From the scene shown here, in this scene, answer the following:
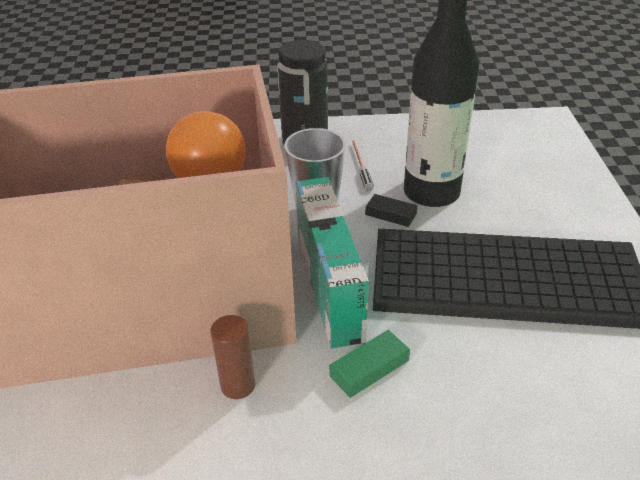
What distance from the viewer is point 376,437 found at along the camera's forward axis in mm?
632

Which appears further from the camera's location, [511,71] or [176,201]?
[511,71]

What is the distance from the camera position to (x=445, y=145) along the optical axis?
32.69 inches

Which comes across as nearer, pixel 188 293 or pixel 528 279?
pixel 188 293

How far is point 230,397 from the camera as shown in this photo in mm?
665

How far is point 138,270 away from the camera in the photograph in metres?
0.617

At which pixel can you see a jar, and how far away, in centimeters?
(302, 87), 91.6 centimeters

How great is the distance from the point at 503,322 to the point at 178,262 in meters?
0.353

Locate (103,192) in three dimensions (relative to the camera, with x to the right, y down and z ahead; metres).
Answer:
(-0.176, -0.039, 0.557)

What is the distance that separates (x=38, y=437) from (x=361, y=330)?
32.5cm

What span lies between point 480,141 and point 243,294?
1.662 feet

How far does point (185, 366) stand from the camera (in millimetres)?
699

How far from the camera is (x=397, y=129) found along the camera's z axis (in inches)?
40.86

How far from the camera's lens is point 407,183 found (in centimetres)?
89.8

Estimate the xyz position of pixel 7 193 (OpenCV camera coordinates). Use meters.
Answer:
(-0.347, -0.052, 0.762)

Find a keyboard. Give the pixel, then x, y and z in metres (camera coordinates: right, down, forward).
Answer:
(507,278), at (0.209, 0.043, 0.764)

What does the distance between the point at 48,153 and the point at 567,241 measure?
1.958ft

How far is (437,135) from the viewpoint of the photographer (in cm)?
82.2

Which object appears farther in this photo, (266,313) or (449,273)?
(449,273)
